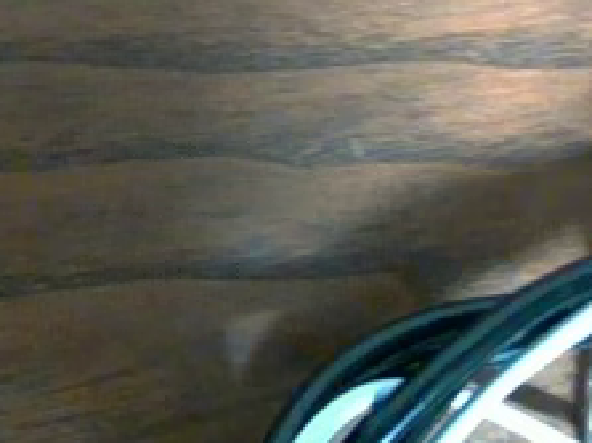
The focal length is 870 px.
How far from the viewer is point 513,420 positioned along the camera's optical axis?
0.399ft

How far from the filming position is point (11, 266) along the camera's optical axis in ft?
0.328

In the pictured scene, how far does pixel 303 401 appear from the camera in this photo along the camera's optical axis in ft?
0.342

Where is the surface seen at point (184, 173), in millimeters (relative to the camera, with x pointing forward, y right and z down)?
(107, -14, -6)

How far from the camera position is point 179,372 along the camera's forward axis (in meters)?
0.108

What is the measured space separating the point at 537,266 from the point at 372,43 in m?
0.040

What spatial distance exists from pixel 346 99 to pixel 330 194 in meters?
0.013

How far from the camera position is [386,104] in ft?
0.380

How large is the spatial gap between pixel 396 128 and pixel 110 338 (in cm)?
4.6

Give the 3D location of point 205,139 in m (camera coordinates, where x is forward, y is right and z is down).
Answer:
(0.108, -0.011, -0.010)

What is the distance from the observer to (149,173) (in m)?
0.105

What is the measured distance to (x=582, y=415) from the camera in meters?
0.128

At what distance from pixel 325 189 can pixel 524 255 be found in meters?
0.032

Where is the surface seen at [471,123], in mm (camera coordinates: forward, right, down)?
(120, 24, -13)

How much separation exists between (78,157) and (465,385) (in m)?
0.055

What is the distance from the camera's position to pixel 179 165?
0.106 meters

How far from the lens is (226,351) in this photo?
11.0cm
